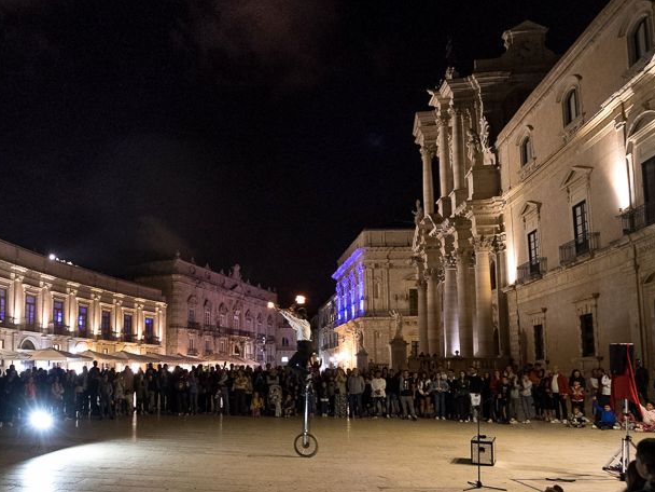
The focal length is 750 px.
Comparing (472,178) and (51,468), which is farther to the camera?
(472,178)

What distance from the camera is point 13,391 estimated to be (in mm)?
18629

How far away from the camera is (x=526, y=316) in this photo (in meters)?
30.0

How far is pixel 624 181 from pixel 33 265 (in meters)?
32.0

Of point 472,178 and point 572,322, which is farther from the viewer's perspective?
point 472,178

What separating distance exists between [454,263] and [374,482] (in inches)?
982

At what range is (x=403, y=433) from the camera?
56.0 ft

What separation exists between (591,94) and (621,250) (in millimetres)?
5193

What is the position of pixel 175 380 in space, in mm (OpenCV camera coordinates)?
(-4928, 4341, 23961)

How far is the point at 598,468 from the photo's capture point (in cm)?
1133

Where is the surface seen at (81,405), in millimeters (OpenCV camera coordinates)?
(-7305, 4739, 21687)

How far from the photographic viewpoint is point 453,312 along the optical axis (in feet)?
112

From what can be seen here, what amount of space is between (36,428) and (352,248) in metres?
46.2

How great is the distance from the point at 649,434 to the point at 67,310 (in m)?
37.2

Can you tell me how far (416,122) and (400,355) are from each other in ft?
42.1

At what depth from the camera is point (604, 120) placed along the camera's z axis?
2337 cm

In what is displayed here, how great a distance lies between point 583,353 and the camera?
82.1 ft

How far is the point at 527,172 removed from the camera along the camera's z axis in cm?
2957

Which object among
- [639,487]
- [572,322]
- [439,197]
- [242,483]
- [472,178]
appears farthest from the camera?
[439,197]

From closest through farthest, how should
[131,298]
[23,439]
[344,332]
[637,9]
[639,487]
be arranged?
[639,487]
[23,439]
[637,9]
[131,298]
[344,332]

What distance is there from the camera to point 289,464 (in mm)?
11161

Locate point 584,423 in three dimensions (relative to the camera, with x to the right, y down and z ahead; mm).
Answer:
(6111, 4276, 19293)
